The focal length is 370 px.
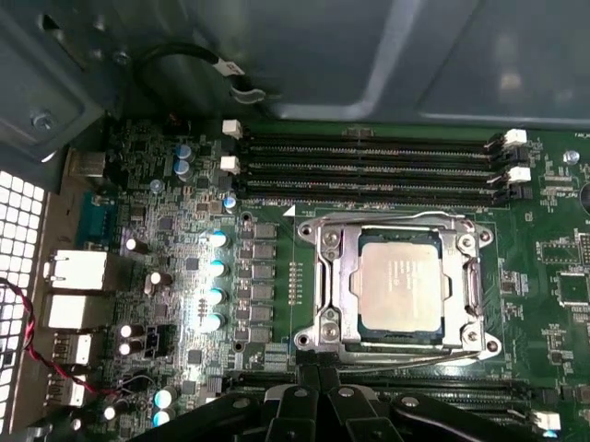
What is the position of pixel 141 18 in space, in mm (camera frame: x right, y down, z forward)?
(-58, -79, 137)

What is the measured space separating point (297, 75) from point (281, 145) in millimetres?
39

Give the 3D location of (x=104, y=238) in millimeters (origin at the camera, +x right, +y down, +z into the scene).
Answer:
(-99, 6, 188)

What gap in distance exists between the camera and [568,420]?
174 millimetres

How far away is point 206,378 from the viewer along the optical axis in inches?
7.01

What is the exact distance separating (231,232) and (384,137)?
9.7cm

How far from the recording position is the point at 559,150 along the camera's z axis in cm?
20.3

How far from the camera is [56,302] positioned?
6.22 inches

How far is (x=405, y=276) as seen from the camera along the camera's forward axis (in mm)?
180

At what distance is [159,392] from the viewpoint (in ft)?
0.554

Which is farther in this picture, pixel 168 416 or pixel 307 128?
pixel 307 128

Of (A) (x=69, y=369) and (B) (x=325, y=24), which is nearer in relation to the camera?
(B) (x=325, y=24)

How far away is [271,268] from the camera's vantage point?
0.183 metres

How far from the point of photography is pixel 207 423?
0.310ft

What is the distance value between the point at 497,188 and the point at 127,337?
7.94 inches

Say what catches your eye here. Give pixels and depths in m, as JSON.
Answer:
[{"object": "cpu cover", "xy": [336, 277], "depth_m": 0.183}]

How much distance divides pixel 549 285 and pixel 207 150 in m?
0.195

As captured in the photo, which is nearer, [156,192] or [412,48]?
[412,48]
